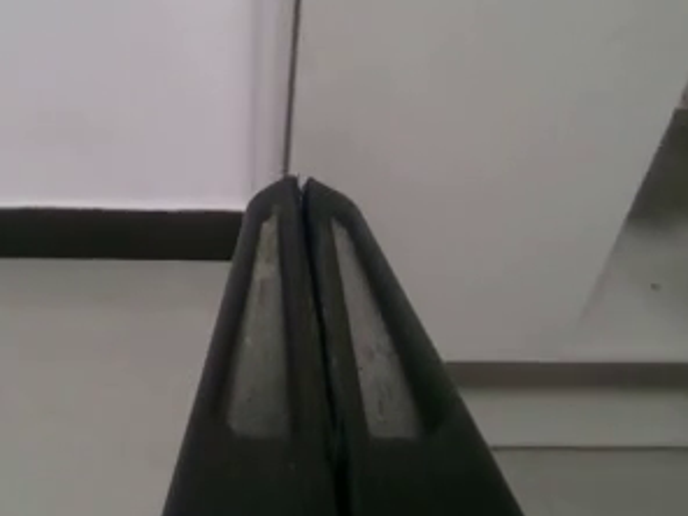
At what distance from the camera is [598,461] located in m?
0.715

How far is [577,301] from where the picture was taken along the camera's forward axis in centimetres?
56.5

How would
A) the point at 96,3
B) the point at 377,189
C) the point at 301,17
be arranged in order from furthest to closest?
the point at 96,3 → the point at 377,189 → the point at 301,17

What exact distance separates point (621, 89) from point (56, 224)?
535 mm

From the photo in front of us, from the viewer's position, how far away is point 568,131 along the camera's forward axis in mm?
459

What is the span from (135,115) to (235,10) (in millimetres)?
138

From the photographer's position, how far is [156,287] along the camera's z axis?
2.486 feet

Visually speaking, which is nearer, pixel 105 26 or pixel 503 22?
pixel 503 22

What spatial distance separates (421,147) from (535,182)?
8.0 cm

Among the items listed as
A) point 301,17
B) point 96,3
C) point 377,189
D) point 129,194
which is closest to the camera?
point 301,17

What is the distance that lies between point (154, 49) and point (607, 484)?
0.548 metres

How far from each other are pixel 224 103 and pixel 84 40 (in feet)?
0.444

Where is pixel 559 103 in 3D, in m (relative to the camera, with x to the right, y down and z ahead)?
(0.118, -0.088, 0.445)

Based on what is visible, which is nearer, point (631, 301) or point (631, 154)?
point (631, 154)

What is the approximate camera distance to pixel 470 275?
533 millimetres

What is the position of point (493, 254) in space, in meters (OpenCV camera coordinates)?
(0.096, -0.003, 0.522)

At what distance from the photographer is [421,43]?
40.4 cm

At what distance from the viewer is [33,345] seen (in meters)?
0.691

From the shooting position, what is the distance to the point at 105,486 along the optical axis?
61.4 cm

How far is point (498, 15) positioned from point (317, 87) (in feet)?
0.328

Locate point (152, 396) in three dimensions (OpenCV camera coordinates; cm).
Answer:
(-17.7, 12.6, 67.7)

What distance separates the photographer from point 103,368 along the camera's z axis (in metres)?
0.689

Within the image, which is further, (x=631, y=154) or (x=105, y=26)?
(x=105, y=26)
